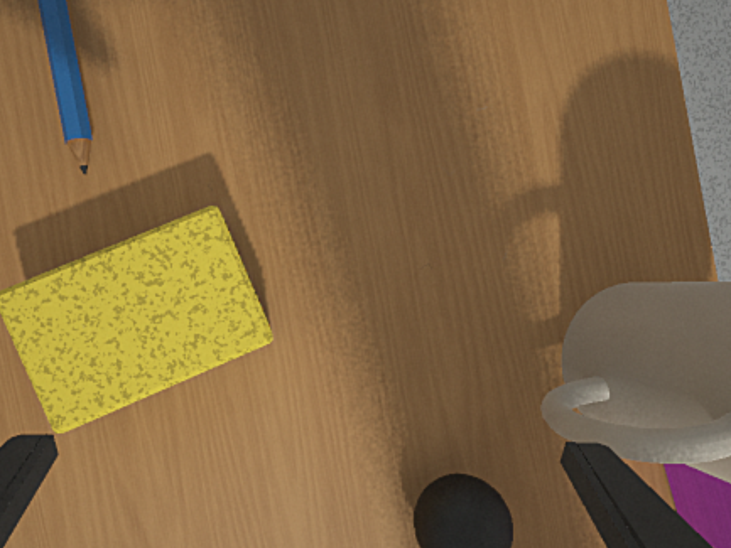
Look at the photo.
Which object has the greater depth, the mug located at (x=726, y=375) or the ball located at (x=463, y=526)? The ball
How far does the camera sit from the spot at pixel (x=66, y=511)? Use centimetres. 21.1cm
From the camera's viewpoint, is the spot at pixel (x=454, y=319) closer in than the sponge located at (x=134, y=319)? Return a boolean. False
